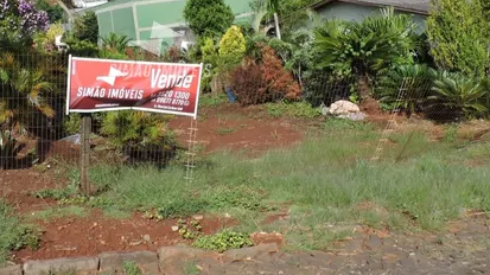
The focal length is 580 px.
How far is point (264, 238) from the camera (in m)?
5.422
